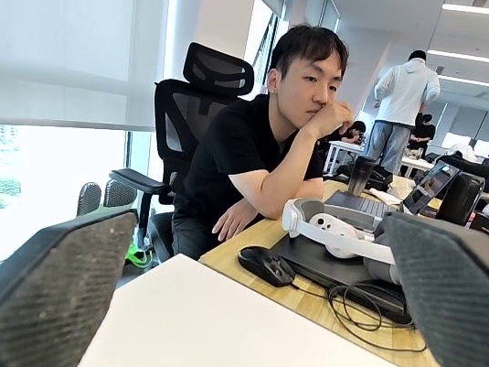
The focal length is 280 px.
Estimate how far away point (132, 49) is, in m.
1.272
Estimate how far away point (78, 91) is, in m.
1.148
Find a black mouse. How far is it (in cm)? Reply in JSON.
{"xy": [255, 258], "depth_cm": 47.2}
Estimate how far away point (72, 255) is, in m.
0.065
